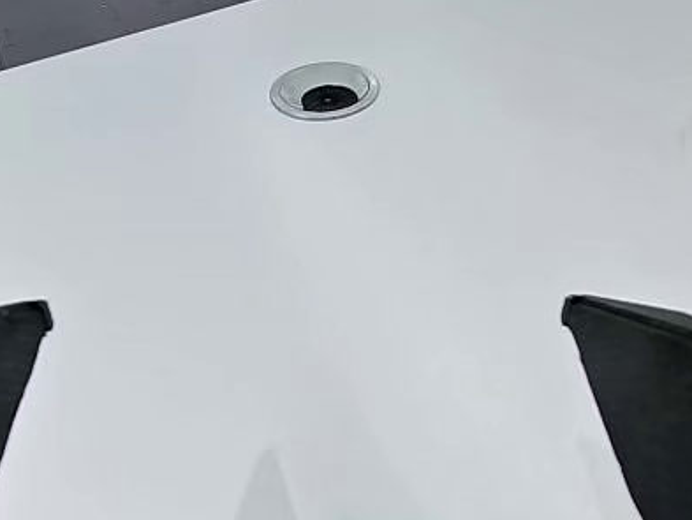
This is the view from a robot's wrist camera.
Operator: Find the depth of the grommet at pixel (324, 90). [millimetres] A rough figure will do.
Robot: 343
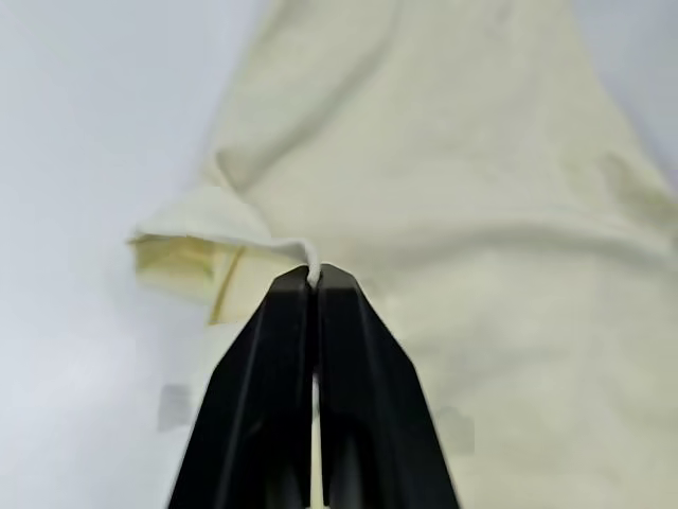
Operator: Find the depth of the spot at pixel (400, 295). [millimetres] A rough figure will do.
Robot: 165
